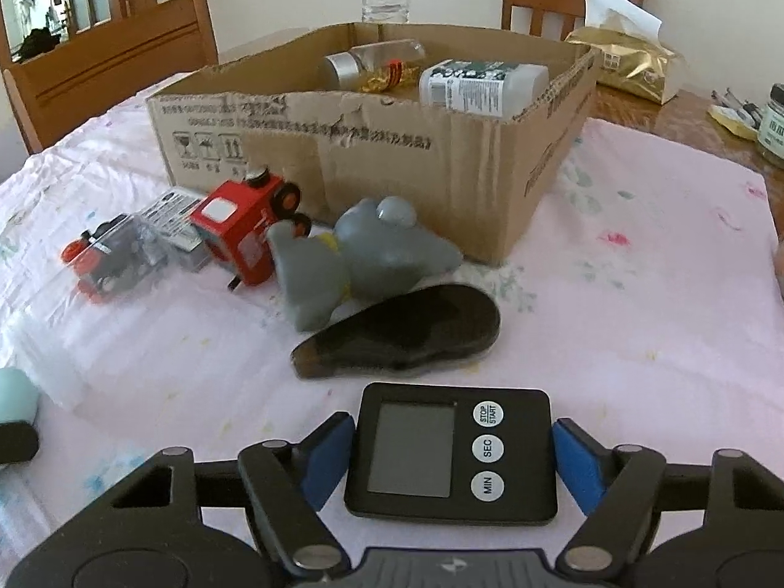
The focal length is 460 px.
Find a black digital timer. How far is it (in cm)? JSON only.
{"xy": [436, 453], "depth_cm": 13.3}
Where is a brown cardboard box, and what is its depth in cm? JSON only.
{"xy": [474, 178], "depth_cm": 18.7}
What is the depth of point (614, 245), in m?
0.24
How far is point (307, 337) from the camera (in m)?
0.19
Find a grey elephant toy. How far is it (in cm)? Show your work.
Location: (375, 255)
Edges: (278, 281), (438, 236)
Size in the image = sqrt((438 - 278)**2 + (281 - 236)**2) = 166 px
True size ~ 6.5 cm
Depth = focal length * true size / size in the image = 460 * 6.5 / 166 = 18.0 cm
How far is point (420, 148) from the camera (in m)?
0.19
